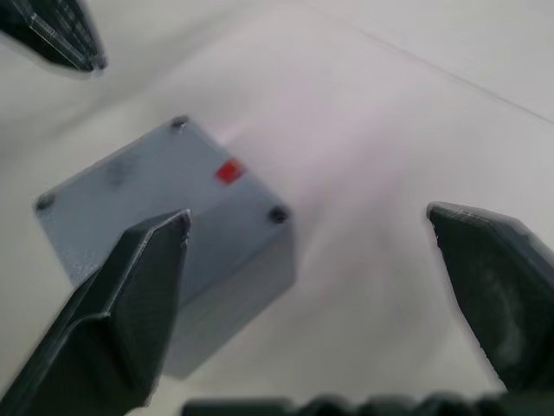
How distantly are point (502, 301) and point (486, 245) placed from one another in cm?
1.2

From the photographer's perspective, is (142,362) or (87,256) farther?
(87,256)

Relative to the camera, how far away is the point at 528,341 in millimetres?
62

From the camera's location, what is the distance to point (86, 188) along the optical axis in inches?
5.00

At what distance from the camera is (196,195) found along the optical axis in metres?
0.12

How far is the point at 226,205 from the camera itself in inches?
4.82

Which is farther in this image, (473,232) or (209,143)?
(209,143)

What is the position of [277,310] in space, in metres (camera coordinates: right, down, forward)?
(0.000, 0.048, 0.158)

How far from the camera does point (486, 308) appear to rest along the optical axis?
2.87 inches

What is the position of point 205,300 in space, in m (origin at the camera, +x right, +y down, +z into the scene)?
(-0.023, 0.030, 0.108)

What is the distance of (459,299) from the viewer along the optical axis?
0.274 feet

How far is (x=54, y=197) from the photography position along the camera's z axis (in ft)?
0.41

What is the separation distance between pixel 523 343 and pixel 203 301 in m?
0.08

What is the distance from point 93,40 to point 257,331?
0.13 meters

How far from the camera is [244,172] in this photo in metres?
0.13

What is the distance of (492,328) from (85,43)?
136 mm

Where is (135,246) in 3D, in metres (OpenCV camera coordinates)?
(-0.029, 0.008, 0.070)

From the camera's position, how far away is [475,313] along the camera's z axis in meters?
0.08

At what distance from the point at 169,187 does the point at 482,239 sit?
10.1 cm

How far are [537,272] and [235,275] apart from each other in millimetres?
80

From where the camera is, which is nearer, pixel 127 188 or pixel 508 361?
pixel 508 361
